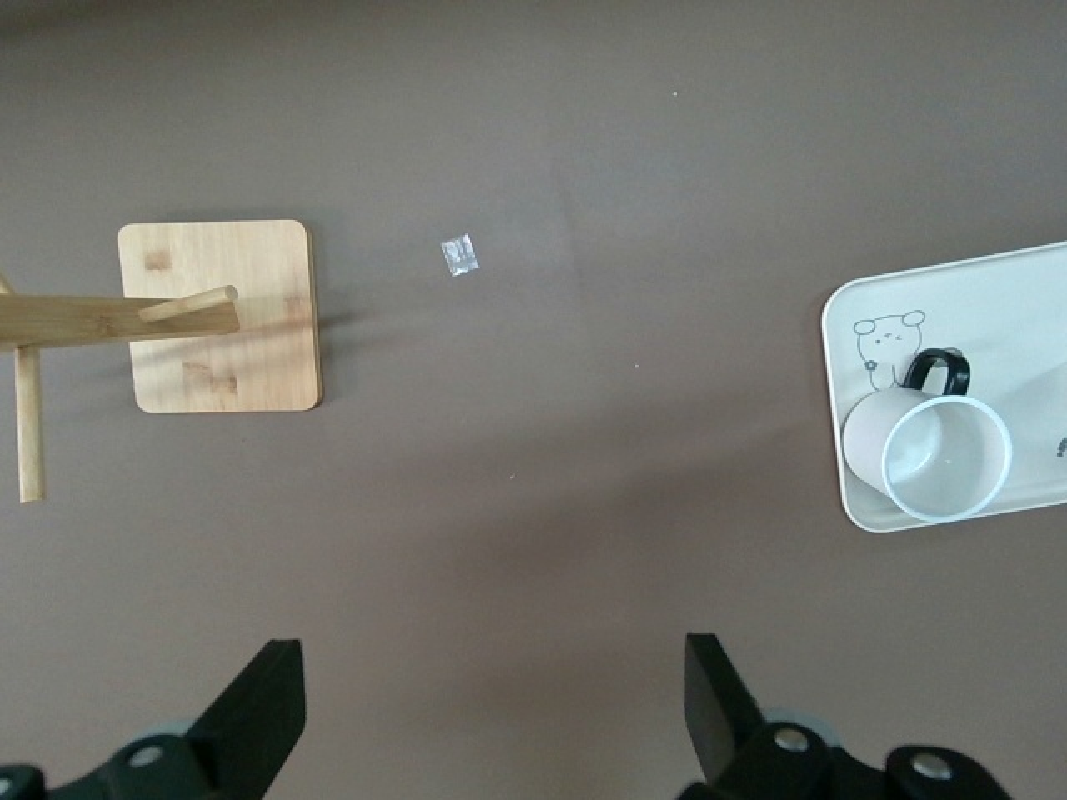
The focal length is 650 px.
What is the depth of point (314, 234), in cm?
53.8
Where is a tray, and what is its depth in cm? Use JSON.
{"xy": [994, 307], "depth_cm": 53.1}
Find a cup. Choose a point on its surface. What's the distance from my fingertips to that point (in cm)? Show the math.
Where the fingertips would meet: pixel (498, 651), depth: about 16.4 cm
Cup: pixel (931, 450), depth: about 55.2 cm
Forward = object depth - fingertip depth = 55.2 - 16.4 = 38.8 cm
Right of the fingertips: about 34.8 cm
Down from the fingertips: about -2.5 cm
Straight-line distance = sqrt(forward^2 + right^2 + down^2) = sqrt(38.8^2 + 34.8^2 + (-2.5)^2) = 52.2 cm
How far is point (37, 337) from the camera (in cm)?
32.8
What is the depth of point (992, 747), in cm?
58.9
